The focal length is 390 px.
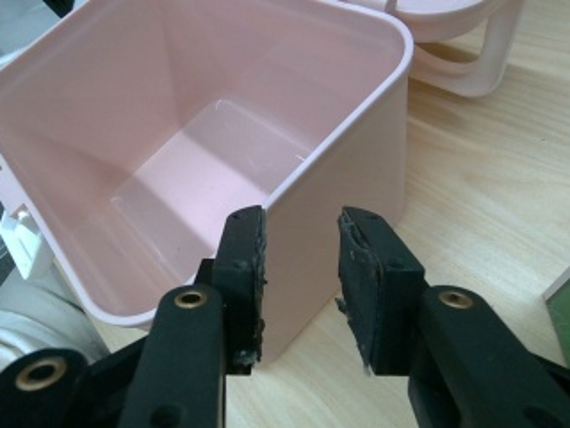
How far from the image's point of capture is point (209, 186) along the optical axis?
0.305 metres

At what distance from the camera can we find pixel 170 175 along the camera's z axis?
0.322 meters

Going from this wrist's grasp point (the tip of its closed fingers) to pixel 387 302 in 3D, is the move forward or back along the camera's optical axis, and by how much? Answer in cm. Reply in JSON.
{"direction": "back", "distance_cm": 3.8}

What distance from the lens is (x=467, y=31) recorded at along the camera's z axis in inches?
6.66

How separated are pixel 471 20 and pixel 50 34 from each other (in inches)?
9.36

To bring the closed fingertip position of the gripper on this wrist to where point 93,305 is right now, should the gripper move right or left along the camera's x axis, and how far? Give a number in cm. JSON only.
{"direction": "left", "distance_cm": 5.6}

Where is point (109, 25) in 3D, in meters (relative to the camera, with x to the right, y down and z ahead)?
(-0.118, -0.127, 0.255)

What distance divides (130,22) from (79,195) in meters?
0.131

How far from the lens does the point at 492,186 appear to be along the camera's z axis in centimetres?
24.5

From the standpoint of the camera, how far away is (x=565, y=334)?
186mm

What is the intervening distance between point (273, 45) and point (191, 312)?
8.00 inches

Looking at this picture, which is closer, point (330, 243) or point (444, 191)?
point (330, 243)

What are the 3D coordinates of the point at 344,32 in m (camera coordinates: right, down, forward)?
(0.027, -0.082, 0.177)

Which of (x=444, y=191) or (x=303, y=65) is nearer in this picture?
(x=303, y=65)

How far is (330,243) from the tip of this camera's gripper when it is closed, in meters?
0.074

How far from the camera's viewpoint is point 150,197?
1.038 ft

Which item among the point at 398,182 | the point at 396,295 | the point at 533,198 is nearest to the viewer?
the point at 396,295

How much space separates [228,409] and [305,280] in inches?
3.77

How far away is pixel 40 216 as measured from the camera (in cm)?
15.3

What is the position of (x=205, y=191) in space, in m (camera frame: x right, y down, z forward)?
(-0.062, -0.017, 0.303)

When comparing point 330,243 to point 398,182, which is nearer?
point 330,243

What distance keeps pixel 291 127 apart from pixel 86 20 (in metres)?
0.157

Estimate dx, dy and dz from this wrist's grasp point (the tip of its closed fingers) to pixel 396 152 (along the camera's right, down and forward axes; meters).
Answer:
(0.048, -0.035, 0.070)

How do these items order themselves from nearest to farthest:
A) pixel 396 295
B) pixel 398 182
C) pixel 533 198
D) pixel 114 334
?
pixel 396 295
pixel 398 182
pixel 533 198
pixel 114 334

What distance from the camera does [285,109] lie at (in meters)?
0.289

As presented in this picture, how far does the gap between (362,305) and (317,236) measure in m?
0.086

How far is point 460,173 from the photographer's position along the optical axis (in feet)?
0.834
